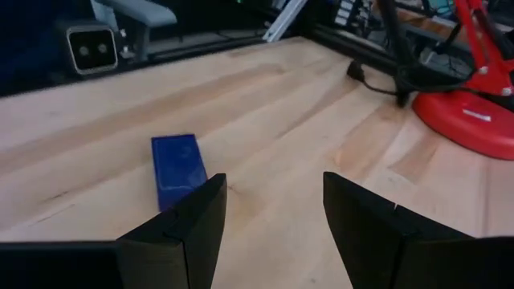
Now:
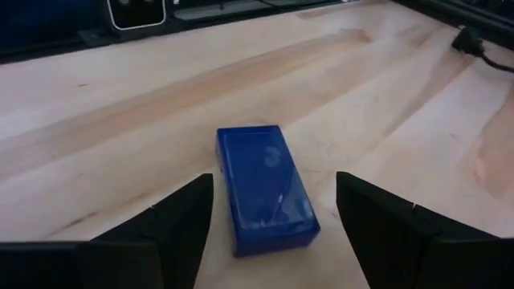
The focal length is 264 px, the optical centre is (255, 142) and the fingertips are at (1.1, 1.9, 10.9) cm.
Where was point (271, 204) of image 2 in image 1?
[181, 177]
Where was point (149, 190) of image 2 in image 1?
[104, 177]
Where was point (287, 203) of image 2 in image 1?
[191, 176]
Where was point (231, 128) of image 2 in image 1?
[161, 137]
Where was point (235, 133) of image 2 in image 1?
[163, 140]
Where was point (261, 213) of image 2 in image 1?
[174, 182]
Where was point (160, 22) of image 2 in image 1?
[113, 65]
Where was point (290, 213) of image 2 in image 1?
[192, 181]
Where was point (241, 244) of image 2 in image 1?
[160, 198]
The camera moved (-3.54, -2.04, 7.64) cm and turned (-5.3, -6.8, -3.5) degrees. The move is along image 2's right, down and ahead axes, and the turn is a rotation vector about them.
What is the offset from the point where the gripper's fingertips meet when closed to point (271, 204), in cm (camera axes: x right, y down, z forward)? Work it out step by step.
Same point in image 1: (181, 177)
Lens distortion: small
Corrected for the turn = (181, 177) rotated by (5.3, 6.8, 3.5) degrees = (213, 148)
Disparity in x = 213 - 271 = -58 px
Pixels from centre = 213 - 255 = -42 px
Depth = (focal length * move right - pixels from centre * move ahead) / disparity = (264 * (-3.54) - (-42) * 7.64) / (-58) = (-934.56 - (-320.88)) / (-58) = -613.68 / (-58) = 10.6 cm
Right of the camera = (x - centre x) * depth / focal length = (271 - 255) * 10.6 / 264 = 0.6 cm
Down from the camera = (y - centre y) * depth / focal length = (204 - 142) * 10.6 / 264 = 2.5 cm
From the fingertips = (right, down, depth) - fingertips = (0.6, 2.5, 10.6) - (1.1, 1.9, 10.9) = (-0.5, 0.6, -0.3) cm
Would the fingertips close on that exact spot? yes
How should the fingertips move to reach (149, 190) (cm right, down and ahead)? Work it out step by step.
Same point in image 1: (104, 177)
Lens distortion: small
Corrected for the turn = (104, 177) rotated by (5.3, 6.8, 3.5) degrees = (143, 143)
Disparity in y = 143 - 190 = -47 px
Pixels from centre = 143 - 142 = 1 px
Depth = (focal length * move down - pixels from centre * move ahead) / disparity = (264 * (-2.04) - 1 * 7.64) / (-47) = (-538.56 - 7.64) / (-47) = -546.2 / (-47) = 11.6 cm
Right of the camera = (x - centre x) * depth / focal length = (149 - 255) * 11.6 / 264 = -4.7 cm
Down from the camera = (y - centre y) * depth / focal length = (190 - 142) * 11.6 / 264 = 2.1 cm
From the fingertips = (right, down, depth) - fingertips = (-4.7, 2.1, 11.6) - (1.1, 1.9, 10.9) = (-5.8, 0.2, 0.7) cm
Would the fingertips close on that exact spot? no
